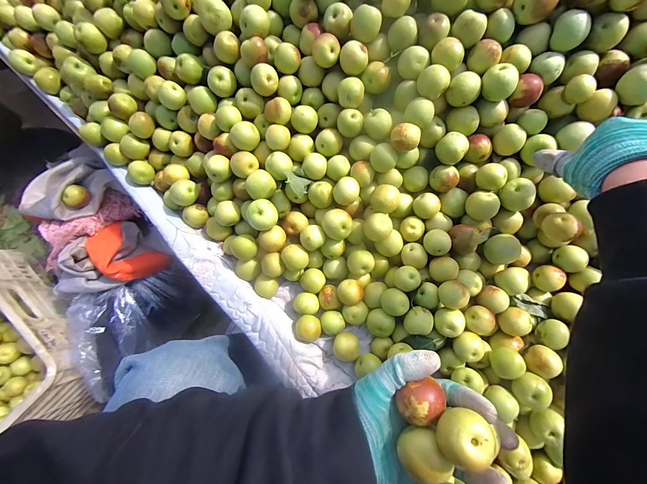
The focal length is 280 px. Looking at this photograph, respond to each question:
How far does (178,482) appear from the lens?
20.9 centimetres

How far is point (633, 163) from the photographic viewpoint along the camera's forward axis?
211 millimetres

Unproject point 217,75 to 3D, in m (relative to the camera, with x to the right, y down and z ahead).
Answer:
(-0.142, -0.224, 0.381)

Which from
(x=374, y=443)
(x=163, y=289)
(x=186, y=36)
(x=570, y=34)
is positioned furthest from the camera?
(x=163, y=289)

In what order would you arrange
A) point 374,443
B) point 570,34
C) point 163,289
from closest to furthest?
point 374,443 → point 570,34 → point 163,289

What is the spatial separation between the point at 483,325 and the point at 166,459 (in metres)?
0.351

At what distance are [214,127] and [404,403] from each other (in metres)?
0.398

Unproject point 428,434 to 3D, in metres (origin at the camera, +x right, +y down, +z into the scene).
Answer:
(0.079, 0.146, 0.216)

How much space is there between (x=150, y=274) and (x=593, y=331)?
2.065 feet

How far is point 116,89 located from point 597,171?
60.7 centimetres

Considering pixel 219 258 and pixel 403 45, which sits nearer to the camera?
pixel 403 45

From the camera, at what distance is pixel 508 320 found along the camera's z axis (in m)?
0.360

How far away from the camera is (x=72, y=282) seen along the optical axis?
0.504 m

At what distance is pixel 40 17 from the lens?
45.8 cm

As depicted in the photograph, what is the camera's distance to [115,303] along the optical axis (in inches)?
20.48

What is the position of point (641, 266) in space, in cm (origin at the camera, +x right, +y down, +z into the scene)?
(21.4, 1.7, 19.2)

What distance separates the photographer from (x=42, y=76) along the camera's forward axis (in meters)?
0.462

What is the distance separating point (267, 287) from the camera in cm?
40.9

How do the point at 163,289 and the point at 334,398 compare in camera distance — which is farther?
the point at 163,289

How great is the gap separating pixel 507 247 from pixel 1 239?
46.34 inches

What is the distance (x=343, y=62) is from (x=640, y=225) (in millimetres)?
336

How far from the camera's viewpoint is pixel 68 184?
49.2cm
